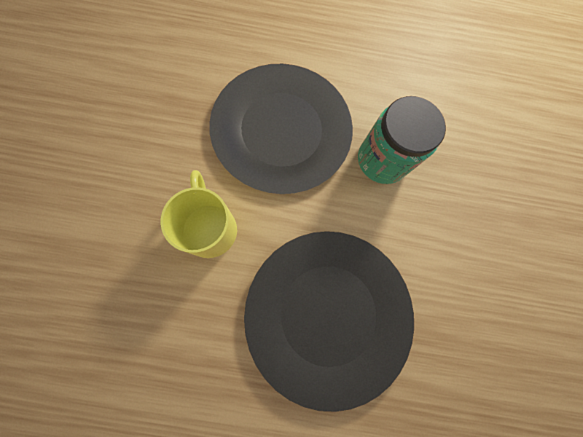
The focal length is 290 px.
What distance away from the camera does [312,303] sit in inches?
16.77

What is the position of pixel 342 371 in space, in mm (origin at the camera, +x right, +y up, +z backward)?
(72, -216, -406)

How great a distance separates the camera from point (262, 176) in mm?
455

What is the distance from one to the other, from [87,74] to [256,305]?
47.6cm

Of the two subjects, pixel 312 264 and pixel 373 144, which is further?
pixel 312 264

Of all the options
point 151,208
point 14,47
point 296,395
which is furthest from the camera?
point 14,47

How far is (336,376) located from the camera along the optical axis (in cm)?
40.3

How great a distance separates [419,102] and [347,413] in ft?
1.422

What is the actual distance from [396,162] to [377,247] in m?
0.137

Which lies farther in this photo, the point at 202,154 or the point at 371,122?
the point at 371,122

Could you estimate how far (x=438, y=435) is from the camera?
15.83 inches

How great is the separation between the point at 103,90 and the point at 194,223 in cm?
28.0

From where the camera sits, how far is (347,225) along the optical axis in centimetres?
45.8

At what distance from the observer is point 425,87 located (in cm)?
52.2

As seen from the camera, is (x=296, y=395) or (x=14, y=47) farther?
(x=14, y=47)

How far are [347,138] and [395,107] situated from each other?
109 millimetres

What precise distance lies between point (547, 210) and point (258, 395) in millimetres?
548

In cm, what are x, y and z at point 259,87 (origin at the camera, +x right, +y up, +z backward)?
(-5.5, 22.3, -49.1)

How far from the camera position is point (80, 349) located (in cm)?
39.8

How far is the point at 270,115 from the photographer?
1.597 ft

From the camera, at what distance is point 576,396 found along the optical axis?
1.391 feet

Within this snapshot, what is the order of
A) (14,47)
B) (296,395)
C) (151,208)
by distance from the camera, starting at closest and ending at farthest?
(296,395) → (151,208) → (14,47)

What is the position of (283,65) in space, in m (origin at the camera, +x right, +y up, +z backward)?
(-0.014, 0.263, -0.497)
